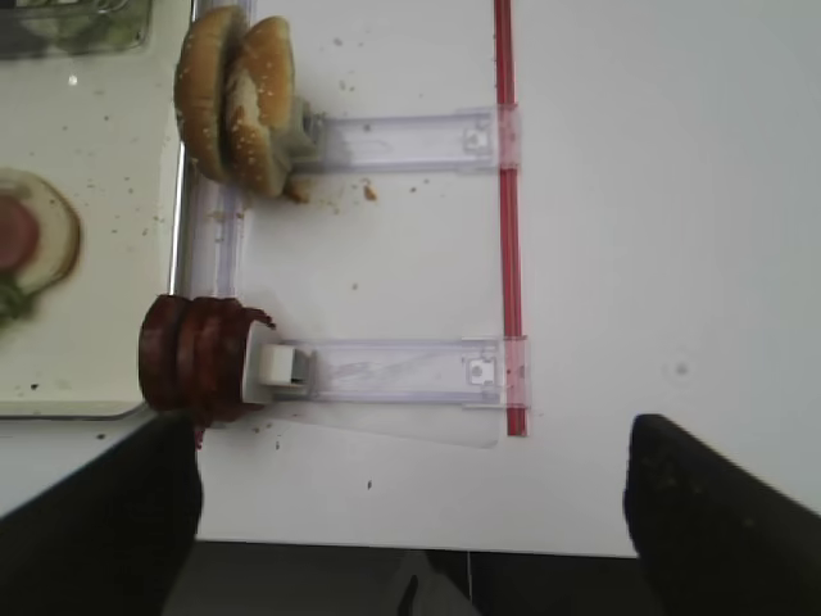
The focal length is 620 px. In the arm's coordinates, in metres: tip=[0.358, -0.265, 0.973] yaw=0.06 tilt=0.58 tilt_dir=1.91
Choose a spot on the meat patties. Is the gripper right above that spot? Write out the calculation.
Meat patties: at (194, 356)
Where the gripper would land: (482, 424)
Error right in the image ~ -0.127 m
Error up in the image ~ 0.032 m
Image right, in the arm's axes = (cos(yaw), sin(yaw)) = (cos(0.06), sin(0.06)) = (0.998, 0.060)
Image up, in the arm's axes = (-sin(yaw), cos(yaw)) = (-0.060, 0.998)
Move = error right * image right + error up * image up = -0.127 * (0.998, 0.060) + 0.032 * (-0.060, 0.998) = (-0.129, 0.024) m
Goal = tip + move = (0.358, -0.265) + (-0.129, 0.024) = (0.229, -0.241) m
Length of the move = sqrt((-0.129)**2 + 0.024**2) = 0.131 m
Lined up (within 0.02 m)? 0.131 >= 0.02, so no
